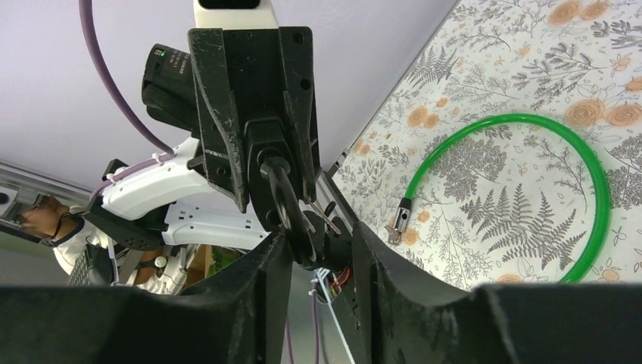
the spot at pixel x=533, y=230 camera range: 16 in.
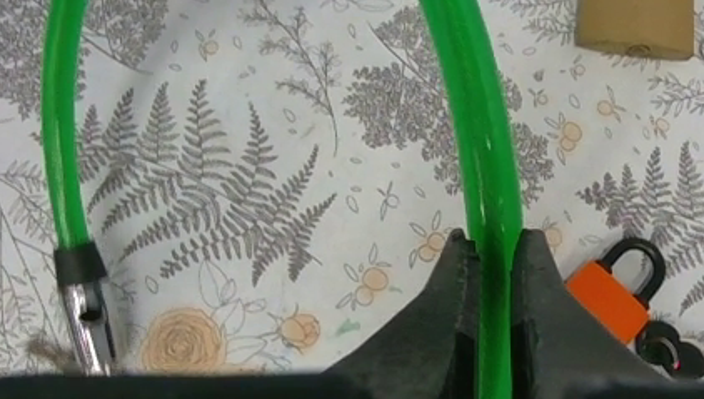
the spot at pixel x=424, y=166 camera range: 15 in.
